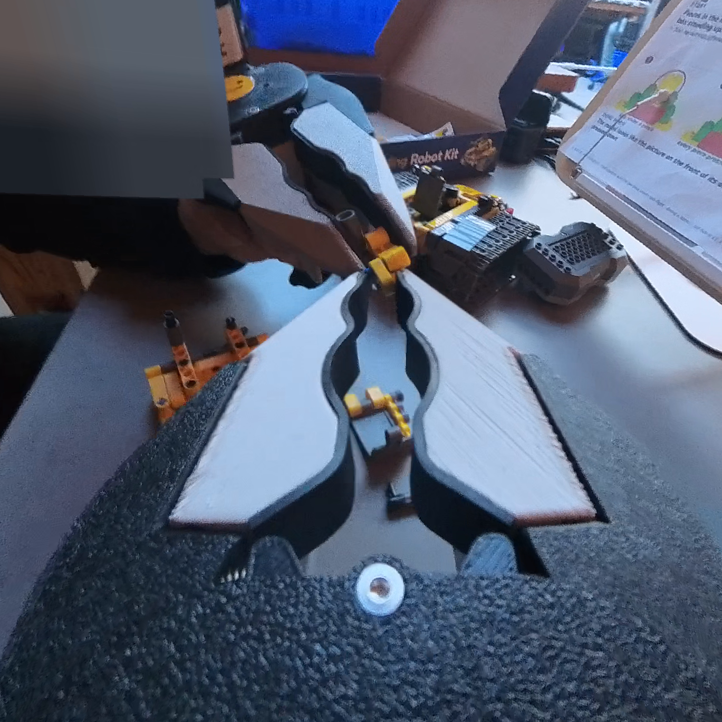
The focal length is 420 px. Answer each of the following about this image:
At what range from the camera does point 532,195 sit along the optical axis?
51.9 centimetres

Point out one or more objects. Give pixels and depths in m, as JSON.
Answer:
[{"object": "open cardboard box", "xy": [496, 30], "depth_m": 0.547}, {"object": "short black pin", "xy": [397, 493], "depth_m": 0.230}, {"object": "blue bin", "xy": [315, 13], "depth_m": 0.669}, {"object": "dark grey block", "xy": [573, 263], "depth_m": 0.340}]

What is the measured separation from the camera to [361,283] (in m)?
0.12

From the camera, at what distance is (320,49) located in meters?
0.71

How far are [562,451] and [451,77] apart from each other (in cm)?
69.8

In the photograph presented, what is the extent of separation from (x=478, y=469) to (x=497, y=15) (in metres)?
0.72

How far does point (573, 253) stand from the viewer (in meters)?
0.35

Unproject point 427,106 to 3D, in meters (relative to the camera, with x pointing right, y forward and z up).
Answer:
(0.109, 0.633, 0.409)

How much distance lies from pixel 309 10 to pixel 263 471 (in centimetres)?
85.3

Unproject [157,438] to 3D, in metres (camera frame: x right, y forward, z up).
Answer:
(-0.036, 0.080, -0.013)

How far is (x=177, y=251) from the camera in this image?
0.33m

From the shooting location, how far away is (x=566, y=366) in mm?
306

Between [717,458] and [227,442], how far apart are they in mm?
303

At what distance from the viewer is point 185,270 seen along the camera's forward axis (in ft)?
1.15

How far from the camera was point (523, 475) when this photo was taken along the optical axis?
0.07 metres
